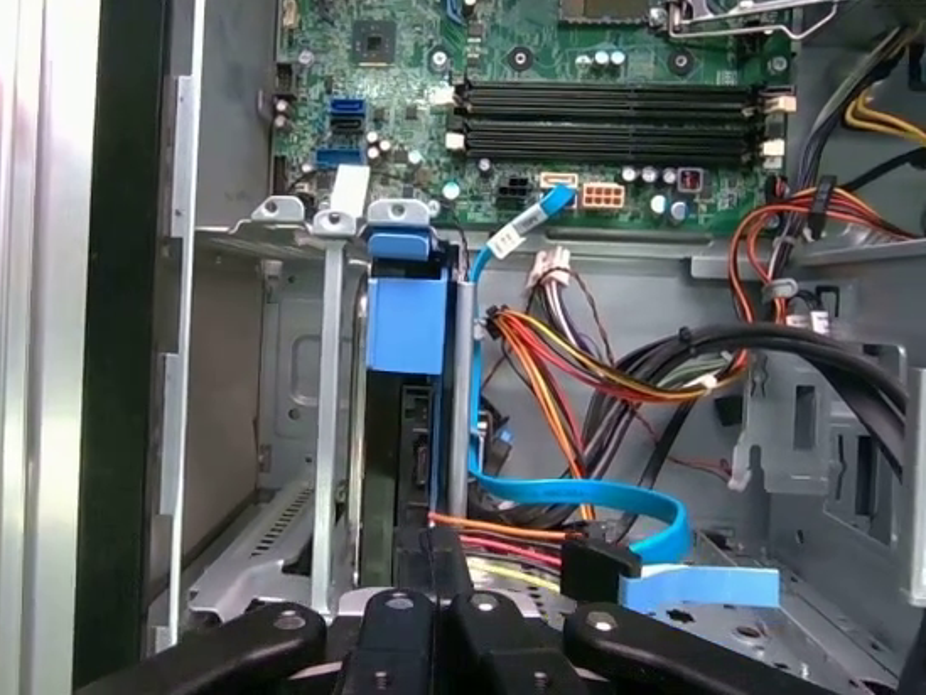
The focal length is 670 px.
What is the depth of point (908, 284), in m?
0.222
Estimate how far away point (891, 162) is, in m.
0.307
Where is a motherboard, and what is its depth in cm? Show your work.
Position in the image: (478, 49)
Endpoints: (279, 60), (791, 60)
Span in pixels = 791 − 279 = 512 px
Real span ≈ 24.1 cm
Distance from the camera = focal length × real span ÷ span in pixels = 670 × 24.1 ÷ 512 = 31.5 cm
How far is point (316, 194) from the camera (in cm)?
32.7
